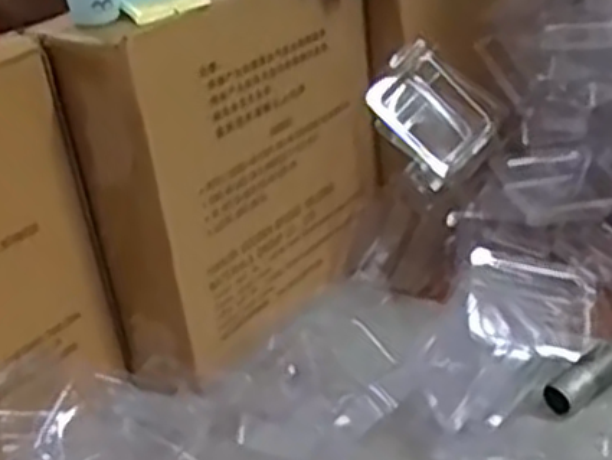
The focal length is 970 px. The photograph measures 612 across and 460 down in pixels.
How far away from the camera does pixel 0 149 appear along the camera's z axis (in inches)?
24.78

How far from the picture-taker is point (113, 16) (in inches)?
26.69

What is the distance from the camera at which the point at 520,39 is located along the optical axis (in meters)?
0.81

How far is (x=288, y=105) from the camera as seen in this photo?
775 mm

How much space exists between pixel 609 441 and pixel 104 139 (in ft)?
1.28

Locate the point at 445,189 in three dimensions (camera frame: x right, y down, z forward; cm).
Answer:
(11.7, -3.4, 82.1)

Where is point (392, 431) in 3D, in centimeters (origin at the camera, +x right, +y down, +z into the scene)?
(5.7, 13.3, 63.3)

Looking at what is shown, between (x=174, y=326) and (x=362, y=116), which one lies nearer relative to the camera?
(x=174, y=326)

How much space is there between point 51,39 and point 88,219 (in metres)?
0.13

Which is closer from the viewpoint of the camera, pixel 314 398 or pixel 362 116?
pixel 314 398

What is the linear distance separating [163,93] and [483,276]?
258mm

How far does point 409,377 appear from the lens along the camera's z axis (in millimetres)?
661

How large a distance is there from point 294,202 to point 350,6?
17.2 centimetres

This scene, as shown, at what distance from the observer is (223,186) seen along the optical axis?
719 millimetres

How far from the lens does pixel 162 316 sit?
0.71m

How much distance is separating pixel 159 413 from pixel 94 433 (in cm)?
5.4

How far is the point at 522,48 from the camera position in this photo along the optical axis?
822 millimetres

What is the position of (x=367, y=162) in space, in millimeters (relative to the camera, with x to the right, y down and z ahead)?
(55, -61, 877)

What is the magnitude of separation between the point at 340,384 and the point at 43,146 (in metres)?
0.27

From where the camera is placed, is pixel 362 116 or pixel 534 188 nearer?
pixel 534 188

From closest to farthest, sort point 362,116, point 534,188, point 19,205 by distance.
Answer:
point 19,205, point 534,188, point 362,116

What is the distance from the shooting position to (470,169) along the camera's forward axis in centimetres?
80.7

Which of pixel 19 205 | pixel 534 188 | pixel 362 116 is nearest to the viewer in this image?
pixel 19 205
